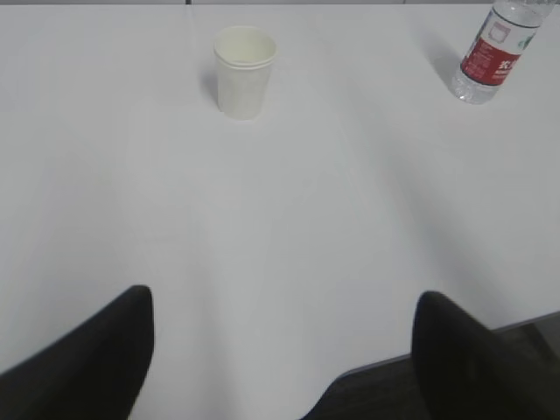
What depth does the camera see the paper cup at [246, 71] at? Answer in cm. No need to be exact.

44 cm

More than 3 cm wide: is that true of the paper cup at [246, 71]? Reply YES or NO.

YES

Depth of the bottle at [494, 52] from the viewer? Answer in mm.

516 mm

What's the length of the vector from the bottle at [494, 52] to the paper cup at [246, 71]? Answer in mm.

303 mm

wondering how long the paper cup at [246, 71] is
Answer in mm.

101 mm

